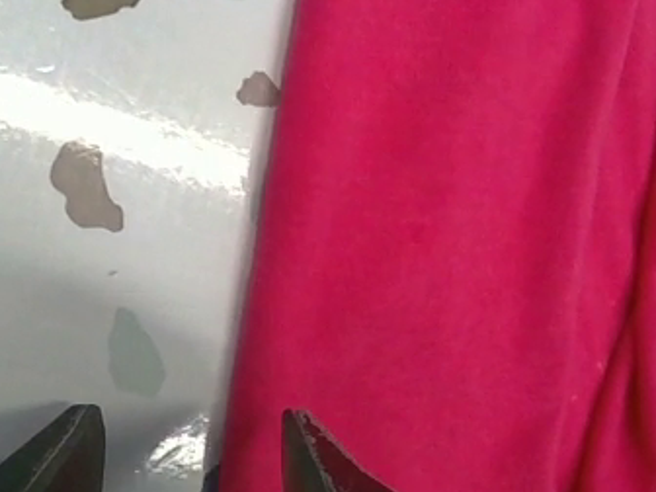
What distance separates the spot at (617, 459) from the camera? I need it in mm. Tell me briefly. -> It's about 227 mm away.
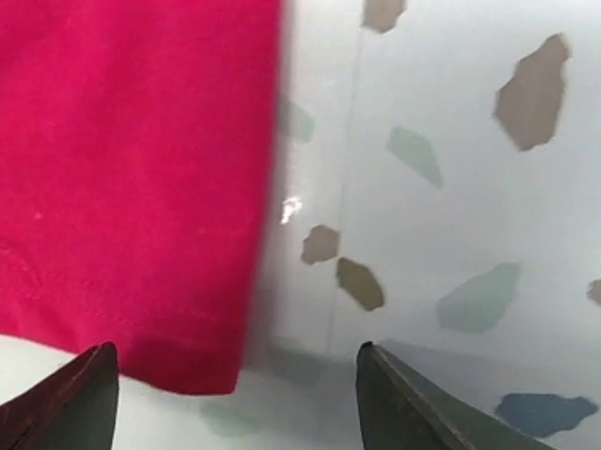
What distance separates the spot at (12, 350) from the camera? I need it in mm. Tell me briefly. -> It's about 186 mm away.
